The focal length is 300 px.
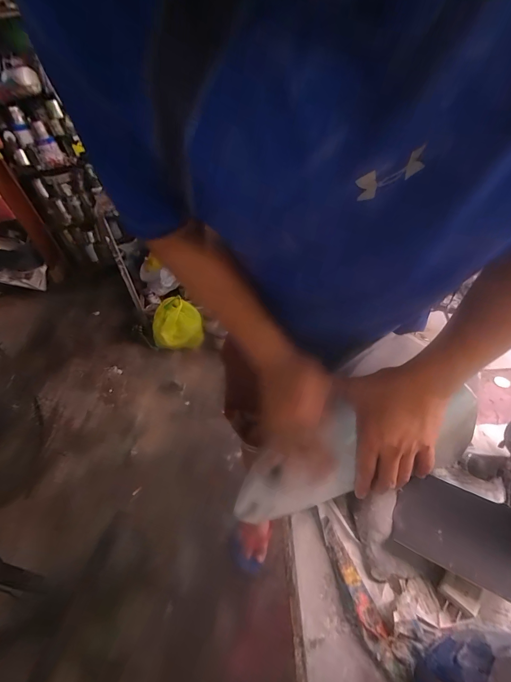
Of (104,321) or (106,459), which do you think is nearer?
(106,459)

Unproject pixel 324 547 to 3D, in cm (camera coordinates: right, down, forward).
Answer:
(8.7, 26.2, 37.2)

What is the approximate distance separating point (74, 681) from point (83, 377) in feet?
3.624

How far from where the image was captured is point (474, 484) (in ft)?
1.366

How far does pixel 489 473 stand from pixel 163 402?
4.129 ft

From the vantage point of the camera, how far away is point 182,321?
1530 millimetres

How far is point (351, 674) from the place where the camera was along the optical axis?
29.8 cm

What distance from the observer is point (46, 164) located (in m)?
1.663

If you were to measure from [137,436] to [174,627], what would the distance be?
653 mm

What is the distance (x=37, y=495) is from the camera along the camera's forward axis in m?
1.119

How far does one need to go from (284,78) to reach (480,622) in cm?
51.7

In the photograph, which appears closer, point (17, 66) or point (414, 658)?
point (414, 658)

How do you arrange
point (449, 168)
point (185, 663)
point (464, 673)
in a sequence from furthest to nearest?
point (185, 663) > point (464, 673) > point (449, 168)

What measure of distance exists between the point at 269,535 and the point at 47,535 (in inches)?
29.78

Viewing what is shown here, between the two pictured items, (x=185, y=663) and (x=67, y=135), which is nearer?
(x=185, y=663)

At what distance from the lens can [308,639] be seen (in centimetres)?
31.7

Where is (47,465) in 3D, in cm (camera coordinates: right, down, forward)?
(-83.0, 49.8, 119.0)

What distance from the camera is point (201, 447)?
126.4 centimetres

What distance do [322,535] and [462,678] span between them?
0.166m

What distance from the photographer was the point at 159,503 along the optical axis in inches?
43.52

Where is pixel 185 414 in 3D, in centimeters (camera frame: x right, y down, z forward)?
(-32.5, 34.0, 137.9)

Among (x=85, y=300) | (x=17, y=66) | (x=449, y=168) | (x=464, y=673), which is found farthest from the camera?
(x=85, y=300)

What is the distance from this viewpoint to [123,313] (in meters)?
1.885
